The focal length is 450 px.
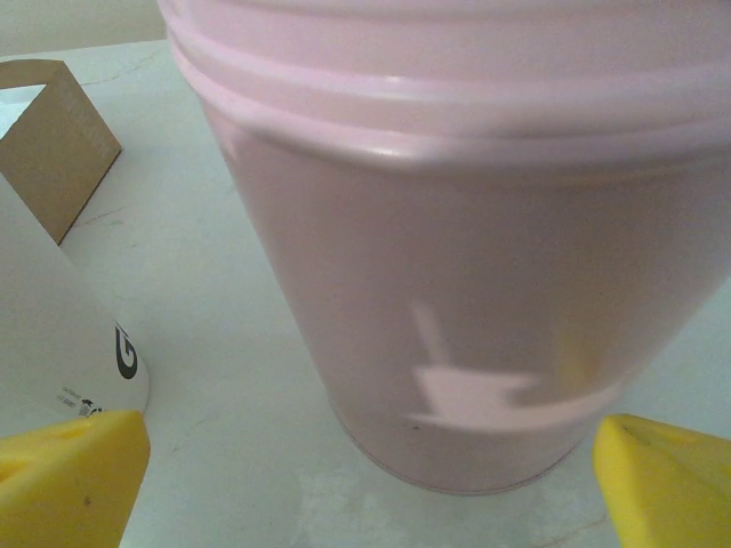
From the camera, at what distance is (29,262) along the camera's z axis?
119 mm

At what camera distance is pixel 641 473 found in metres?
0.079

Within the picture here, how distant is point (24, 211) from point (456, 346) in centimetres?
12.4

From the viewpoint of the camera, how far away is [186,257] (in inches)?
8.83

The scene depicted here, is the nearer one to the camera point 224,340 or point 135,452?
point 135,452

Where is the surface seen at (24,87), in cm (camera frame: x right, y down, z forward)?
(-20.0, -11.0, 26.3)

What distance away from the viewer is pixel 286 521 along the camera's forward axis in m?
0.147

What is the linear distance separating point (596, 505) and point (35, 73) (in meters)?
0.345

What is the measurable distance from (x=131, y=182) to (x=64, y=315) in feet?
0.521

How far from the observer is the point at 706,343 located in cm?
16.8

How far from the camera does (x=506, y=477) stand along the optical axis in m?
0.131

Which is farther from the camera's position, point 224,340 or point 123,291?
point 123,291

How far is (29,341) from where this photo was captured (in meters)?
0.121

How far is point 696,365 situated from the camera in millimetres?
162

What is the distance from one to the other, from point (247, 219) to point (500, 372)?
0.614 feet

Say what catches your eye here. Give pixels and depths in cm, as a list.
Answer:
- pink pot [457, 251]: 5.2 cm

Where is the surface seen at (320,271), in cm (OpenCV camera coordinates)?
(-0.6, 0.0, 6.6)
